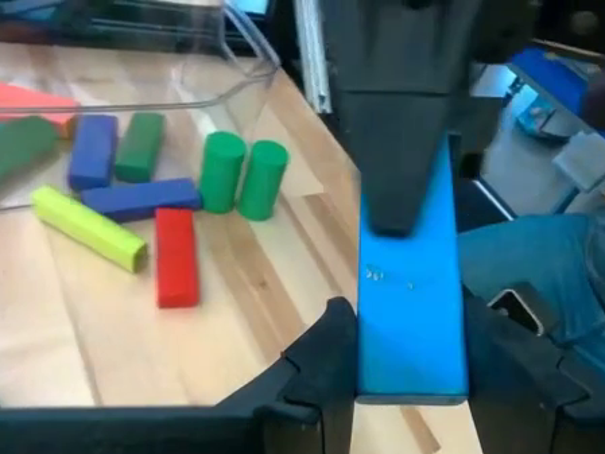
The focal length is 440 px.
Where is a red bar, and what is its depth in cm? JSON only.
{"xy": [174, 220], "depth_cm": 30.8}
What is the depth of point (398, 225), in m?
0.103
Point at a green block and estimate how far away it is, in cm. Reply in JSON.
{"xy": [138, 152], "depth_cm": 32.8}
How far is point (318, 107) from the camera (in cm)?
49.5
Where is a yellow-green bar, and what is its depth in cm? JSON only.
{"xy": [59, 210], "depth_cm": 27.0}
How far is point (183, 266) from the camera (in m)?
0.288
